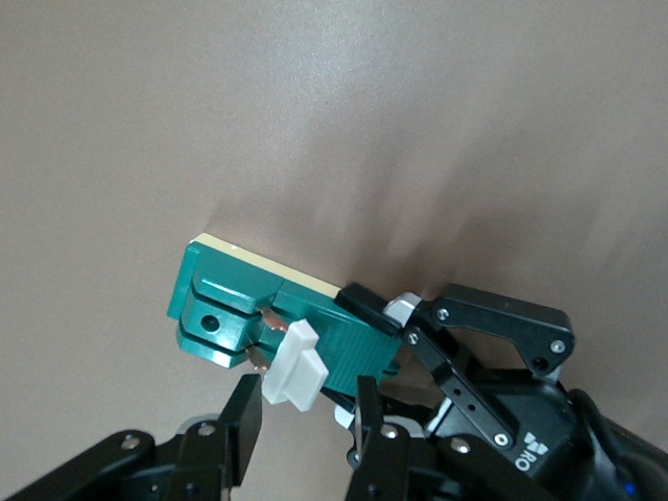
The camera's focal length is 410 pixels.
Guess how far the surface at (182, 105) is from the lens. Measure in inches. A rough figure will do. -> It's about 8 inches away.
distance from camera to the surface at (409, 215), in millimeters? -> It's about 211 millimeters away.
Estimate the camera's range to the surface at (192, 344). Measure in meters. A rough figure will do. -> It's 0.19 meters away.
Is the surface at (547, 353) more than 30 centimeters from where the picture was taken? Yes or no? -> no
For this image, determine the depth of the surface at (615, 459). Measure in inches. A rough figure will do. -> Somewhere near 6 inches.
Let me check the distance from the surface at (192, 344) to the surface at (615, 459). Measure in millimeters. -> Just about 184 millimeters.
